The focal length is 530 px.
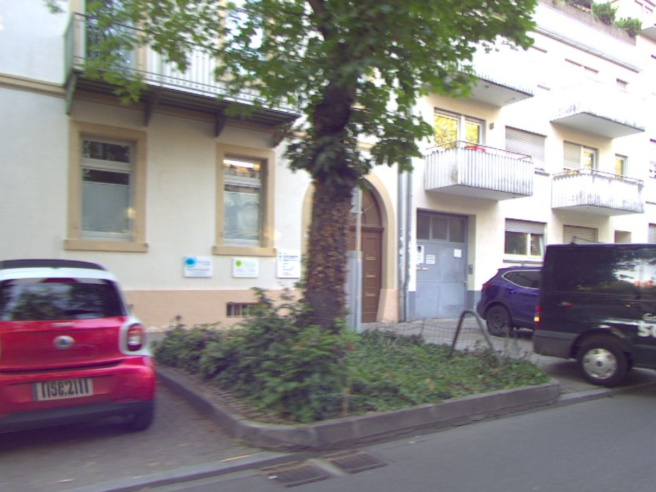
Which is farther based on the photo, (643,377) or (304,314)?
(643,377)

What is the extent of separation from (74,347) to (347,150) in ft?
10.3

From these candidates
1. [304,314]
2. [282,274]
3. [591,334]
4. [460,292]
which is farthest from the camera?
[460,292]

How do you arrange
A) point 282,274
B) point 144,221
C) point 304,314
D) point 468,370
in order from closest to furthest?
point 304,314, point 468,370, point 144,221, point 282,274

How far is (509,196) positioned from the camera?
16805 millimetres

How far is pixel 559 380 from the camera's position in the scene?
24.5ft

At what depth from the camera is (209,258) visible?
37.0 feet

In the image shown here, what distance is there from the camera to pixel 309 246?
594cm

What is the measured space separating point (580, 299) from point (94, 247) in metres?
8.38

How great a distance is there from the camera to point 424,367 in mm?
6930

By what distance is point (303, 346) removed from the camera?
5.09m

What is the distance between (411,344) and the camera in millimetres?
8549

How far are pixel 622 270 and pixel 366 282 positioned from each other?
7.26m

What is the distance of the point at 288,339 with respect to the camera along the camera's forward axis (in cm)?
544

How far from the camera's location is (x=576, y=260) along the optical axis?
26.1 feet

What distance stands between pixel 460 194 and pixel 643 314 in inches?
340

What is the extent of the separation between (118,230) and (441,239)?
8925mm

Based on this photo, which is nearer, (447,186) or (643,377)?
(643,377)

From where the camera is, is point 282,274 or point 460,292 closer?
point 282,274

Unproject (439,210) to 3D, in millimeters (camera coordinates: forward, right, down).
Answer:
(15490, 3199, -954)

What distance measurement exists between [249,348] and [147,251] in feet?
18.5

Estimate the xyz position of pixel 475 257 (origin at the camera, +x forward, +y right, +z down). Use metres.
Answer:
(15.86, 4.39, 0.34)

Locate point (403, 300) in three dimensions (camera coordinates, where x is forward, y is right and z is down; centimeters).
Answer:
(1406, 199, 139)
